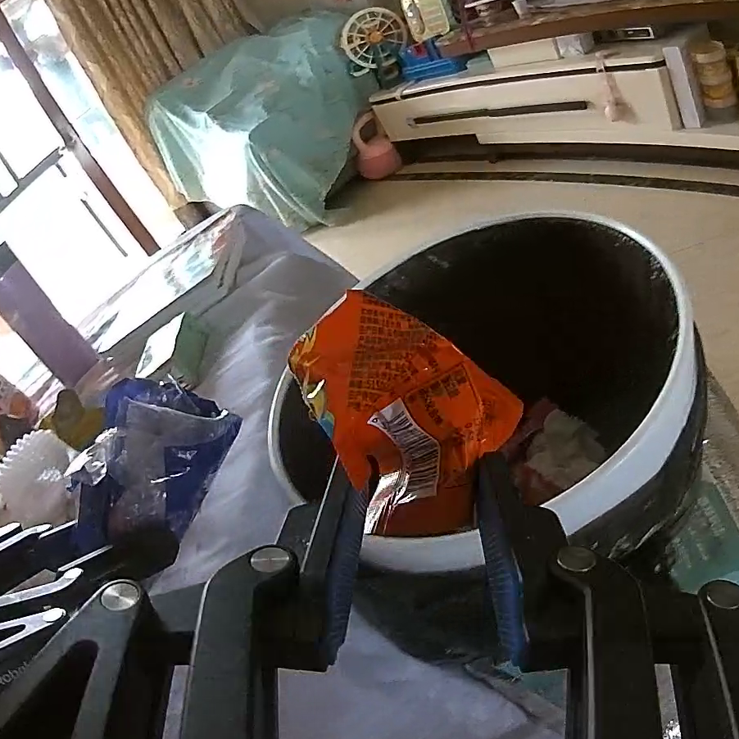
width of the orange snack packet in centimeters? 5.2 centimeters
